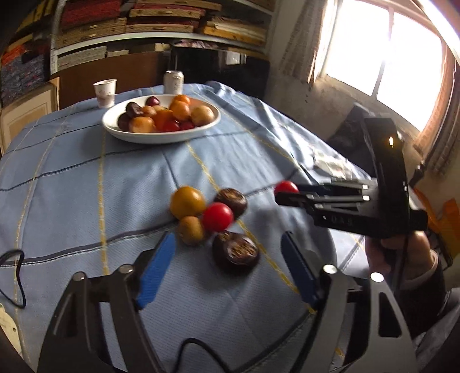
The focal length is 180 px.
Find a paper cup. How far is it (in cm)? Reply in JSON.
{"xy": [104, 88], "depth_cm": 35.6}
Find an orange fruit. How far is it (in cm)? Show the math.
Position in the image: (187, 201)
Edges: (169, 205), (204, 198)
Size in pixels = √((204 − 169)² + (205 − 198)²) = 36 px
Real size ≈ 3.8 cm
Depth = focal length × real size / size in pixels = 180 × 3.8 / 36 = 19.0 cm
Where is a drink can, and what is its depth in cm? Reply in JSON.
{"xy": [173, 81], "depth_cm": 46.9}
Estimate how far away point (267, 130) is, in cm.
38.6
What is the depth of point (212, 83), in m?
0.69
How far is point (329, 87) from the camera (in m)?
1.13
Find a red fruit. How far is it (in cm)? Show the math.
Position in the image: (218, 217)
Edges: (206, 229), (227, 206)
Size in pixels = √((227 − 206)² + (229 − 206)²) = 31 px
Real size ≈ 3.1 cm
Depth = focal length × real size / size in pixels = 180 × 3.1 / 31 = 18.0 cm
